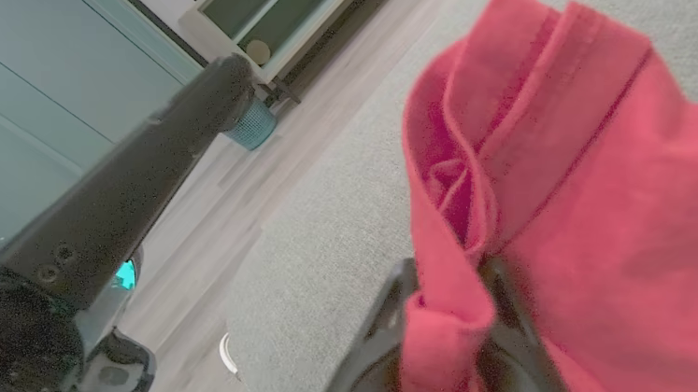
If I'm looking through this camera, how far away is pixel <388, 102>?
Approximately 45.2 centimeters.

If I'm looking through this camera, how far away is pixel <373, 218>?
Approximately 31.8 centimeters.

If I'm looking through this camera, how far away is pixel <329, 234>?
Approximately 36.1 centimeters.

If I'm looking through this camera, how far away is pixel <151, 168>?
Approximately 13.6 centimeters.

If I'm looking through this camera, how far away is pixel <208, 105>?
Approximately 14.4 centimeters.

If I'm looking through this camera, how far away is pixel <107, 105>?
Approximately 266.2 centimeters.

